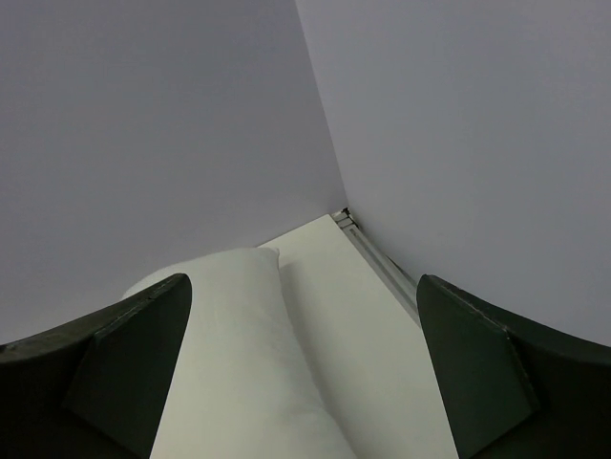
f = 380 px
Query: Point to the pillow, then give the depth in meters. Return JSON.
Result: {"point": [229, 363], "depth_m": 0.469}
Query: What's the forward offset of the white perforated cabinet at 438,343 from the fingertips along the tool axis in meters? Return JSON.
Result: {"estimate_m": null}
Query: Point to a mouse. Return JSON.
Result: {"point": null}
